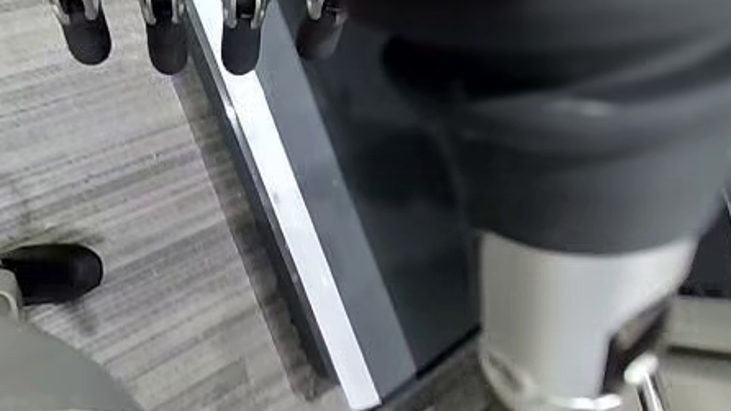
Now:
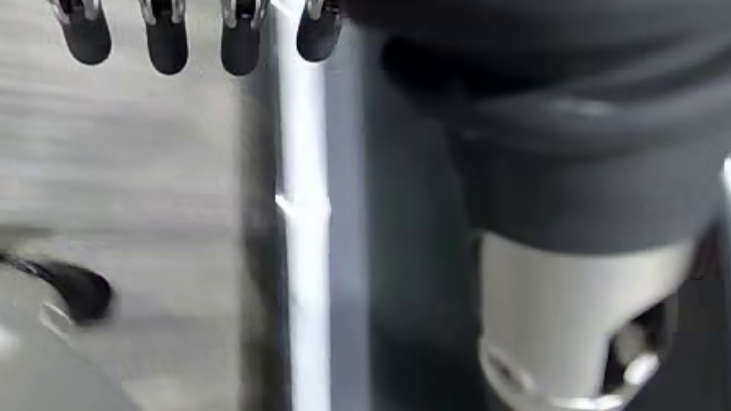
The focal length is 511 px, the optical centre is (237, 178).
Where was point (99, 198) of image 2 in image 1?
[59, 182]
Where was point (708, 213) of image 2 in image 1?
on the gripper
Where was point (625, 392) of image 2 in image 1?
on the gripper
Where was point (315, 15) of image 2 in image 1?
on the gripper
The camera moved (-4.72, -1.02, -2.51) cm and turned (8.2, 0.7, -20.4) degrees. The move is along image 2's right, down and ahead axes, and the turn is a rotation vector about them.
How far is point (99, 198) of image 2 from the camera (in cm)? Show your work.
Match in image 1: (59, 182)
Lens distortion: small
With the camera's turn undone = (59, 182) rotated by (-8.2, -0.7, 20.4) degrees = (49, 190)
Parallax in x = 49 - 99 = -50 px
Pixels from centre = 49 - 237 = -188 px
Depth = (focal length · move right - pixels from centre · move ahead) / parallax = (511 · (-4.72) - (-188) · (-2.51)) / (-50) = (-2411.92 - 471.88) / (-50) = -2883.8 / (-50) = 57.7 cm
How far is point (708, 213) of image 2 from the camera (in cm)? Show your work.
Match in image 1: it moves with the camera, so can't triangulate
Estimated depth ≈ 6.4 cm
